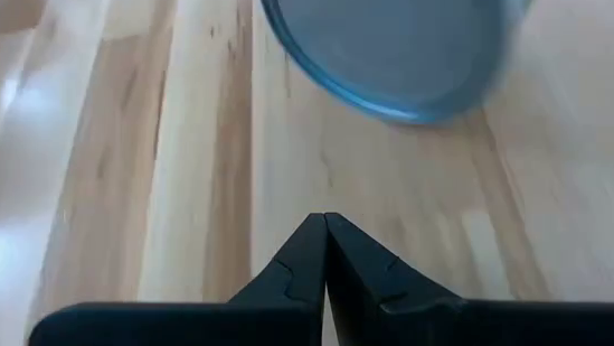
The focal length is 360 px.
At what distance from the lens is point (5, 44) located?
0.671ft

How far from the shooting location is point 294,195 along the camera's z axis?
0.145 m

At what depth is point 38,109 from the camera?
7.10 inches

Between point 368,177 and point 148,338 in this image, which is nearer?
point 148,338

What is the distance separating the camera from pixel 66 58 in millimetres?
194

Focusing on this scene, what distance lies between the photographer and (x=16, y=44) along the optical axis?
0.204m

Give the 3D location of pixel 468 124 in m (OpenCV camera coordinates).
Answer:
(0.066, -0.020, 0.150)

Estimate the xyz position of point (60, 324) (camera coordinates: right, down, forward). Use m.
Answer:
(-0.024, 0.015, 0.034)

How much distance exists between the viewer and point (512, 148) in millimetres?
143

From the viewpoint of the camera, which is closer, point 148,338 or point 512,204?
point 148,338

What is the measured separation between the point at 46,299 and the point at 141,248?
41 millimetres

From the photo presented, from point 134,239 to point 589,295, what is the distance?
16.4 cm

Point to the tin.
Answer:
(398,30)

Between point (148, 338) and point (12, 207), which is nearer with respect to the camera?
point (148, 338)

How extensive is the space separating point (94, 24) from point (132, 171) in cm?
10.7

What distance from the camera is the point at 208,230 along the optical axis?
143 mm

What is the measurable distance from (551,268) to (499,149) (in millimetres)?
46

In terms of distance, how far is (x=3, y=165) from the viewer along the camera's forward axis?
0.168 metres
